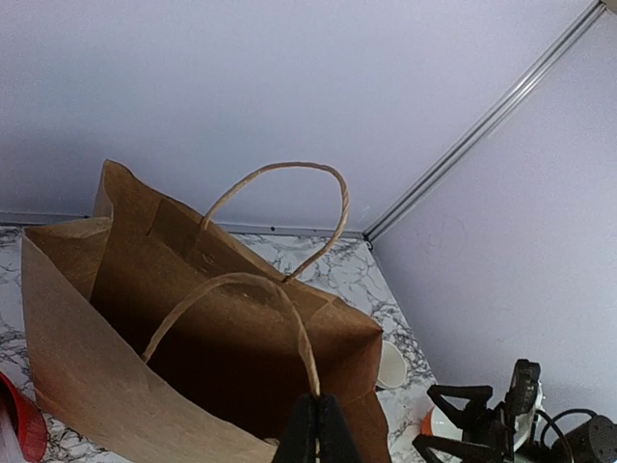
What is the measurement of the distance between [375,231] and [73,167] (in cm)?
79.6

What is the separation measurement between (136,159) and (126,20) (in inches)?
8.94

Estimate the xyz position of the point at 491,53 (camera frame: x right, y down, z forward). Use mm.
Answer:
(363, -378, 529)

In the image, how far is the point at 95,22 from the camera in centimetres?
26.0

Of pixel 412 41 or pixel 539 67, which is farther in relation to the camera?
pixel 539 67

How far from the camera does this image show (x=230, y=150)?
0.525m

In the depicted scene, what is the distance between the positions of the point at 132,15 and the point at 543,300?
897 mm

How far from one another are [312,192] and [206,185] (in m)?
0.243

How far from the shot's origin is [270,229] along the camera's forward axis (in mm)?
759

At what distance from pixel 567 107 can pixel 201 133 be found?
783 millimetres

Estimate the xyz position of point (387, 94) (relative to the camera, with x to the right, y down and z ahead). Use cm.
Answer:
(13.2, -26.1, 54.5)

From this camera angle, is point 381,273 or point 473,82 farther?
point 381,273

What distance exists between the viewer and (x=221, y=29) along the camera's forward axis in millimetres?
342

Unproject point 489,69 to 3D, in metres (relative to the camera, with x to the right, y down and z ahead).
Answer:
(0.376, -0.361, 0.570)

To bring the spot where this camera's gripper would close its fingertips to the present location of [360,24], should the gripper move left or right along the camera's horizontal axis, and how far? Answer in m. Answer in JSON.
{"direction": "right", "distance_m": 0.066}

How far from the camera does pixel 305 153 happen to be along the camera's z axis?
605 millimetres

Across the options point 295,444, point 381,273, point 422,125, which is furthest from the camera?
point 381,273

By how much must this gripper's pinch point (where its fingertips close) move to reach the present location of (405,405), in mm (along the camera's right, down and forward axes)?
(195, 309, 529)

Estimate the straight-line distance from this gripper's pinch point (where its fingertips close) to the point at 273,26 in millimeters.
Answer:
433

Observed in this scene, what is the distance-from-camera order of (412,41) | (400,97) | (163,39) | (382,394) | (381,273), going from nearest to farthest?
(163,39) → (412,41) → (400,97) → (382,394) → (381,273)

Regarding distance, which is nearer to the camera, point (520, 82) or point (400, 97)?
point (400, 97)

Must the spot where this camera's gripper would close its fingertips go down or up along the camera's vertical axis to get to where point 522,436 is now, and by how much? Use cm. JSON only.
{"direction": "down", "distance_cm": 14.8}

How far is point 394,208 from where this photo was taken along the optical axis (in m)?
0.912

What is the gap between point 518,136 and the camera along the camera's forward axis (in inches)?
25.96

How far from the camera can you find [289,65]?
1.406 feet

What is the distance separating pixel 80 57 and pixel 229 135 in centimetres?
26.6

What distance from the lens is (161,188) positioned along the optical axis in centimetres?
52.6
